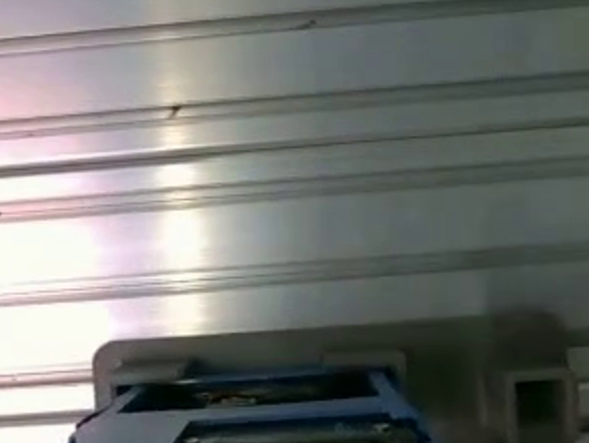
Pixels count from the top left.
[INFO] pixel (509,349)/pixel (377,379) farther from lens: pixel (509,349)
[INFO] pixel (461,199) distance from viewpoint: 37.7 centimeters
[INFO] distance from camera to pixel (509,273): 37.6 centimeters
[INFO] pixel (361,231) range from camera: 37.7 centimeters
